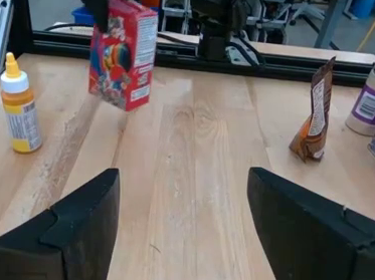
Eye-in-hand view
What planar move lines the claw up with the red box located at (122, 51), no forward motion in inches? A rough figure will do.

2 left and 0 up

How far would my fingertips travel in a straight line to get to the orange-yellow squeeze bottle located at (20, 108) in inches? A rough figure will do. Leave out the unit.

11

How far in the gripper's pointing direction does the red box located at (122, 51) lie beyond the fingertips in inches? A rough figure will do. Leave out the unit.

11

